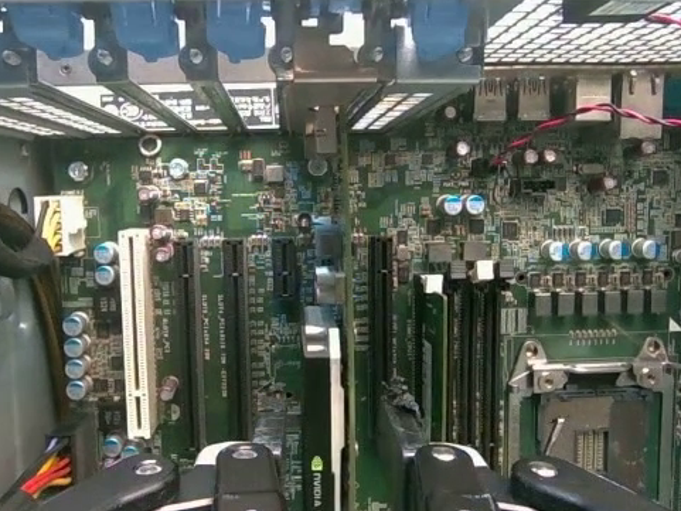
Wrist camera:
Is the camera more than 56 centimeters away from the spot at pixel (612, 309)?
no
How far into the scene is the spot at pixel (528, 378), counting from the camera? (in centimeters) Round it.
25 centimeters
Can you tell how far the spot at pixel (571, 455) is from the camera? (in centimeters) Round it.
26 centimeters
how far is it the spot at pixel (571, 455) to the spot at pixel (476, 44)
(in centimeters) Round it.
20 centimeters
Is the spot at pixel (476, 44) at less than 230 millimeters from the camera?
yes
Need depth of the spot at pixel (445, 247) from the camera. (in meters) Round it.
0.24 meters
